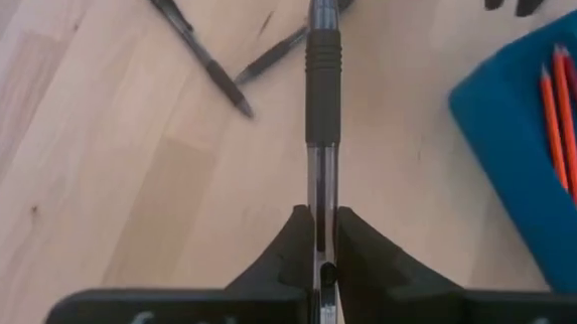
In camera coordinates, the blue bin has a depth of 9.4 in.
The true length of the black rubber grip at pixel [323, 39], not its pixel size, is 1.3 in.
